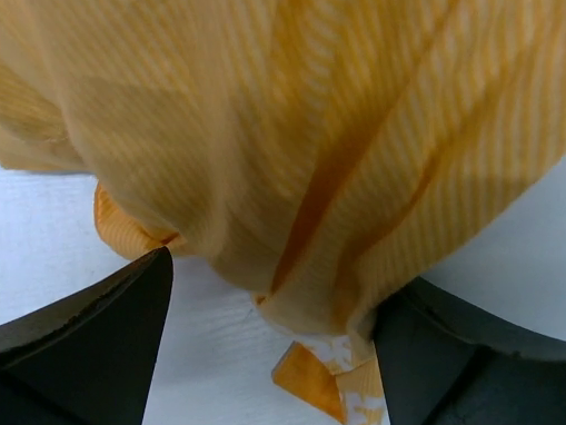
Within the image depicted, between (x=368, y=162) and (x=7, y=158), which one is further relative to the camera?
(x=7, y=158)

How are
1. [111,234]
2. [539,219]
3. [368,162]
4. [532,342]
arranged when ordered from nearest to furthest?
[532,342], [368,162], [111,234], [539,219]

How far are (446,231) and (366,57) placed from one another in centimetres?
4.3

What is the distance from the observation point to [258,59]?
0.294ft

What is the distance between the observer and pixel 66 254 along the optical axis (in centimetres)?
21.0

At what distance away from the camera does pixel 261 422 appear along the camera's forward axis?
236 mm

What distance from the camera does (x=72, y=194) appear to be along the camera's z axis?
209 mm

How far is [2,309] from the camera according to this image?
20.6 centimetres

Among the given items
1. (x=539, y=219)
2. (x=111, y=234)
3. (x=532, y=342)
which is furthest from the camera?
(x=539, y=219)

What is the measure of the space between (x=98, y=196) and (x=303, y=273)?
0.103 metres

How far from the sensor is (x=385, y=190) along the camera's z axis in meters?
0.104

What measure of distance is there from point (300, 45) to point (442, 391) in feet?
0.238

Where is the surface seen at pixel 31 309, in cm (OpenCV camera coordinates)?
(-12.1, 4.7, 20.9)

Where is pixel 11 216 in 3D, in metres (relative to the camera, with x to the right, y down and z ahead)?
(-0.128, 0.002, 0.204)

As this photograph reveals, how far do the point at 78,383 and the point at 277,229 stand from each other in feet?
0.192

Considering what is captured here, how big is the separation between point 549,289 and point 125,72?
0.884ft

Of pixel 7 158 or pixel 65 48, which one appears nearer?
pixel 65 48

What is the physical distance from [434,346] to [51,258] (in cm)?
18.8

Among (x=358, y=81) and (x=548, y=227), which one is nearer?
(x=358, y=81)

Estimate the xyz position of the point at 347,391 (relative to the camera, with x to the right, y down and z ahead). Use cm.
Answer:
(2.8, 7.6, 18.8)

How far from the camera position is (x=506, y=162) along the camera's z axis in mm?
90

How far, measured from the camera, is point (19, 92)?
0.140 m

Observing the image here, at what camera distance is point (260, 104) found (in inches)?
3.77
